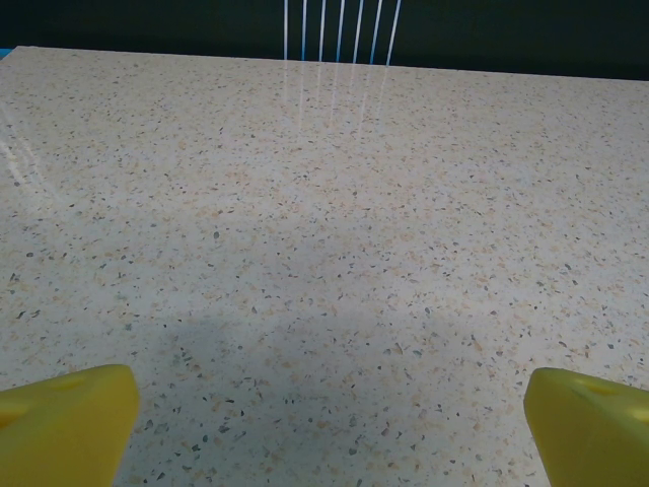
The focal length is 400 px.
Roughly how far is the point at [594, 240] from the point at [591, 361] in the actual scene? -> It comes to 3.7 inches.
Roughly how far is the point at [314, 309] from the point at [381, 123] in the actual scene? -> It comes to 7.6 inches.
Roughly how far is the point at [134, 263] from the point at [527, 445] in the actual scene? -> It comes to 8.3 inches.
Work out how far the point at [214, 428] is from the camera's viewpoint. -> It's roughly 6.4 inches from the lens.
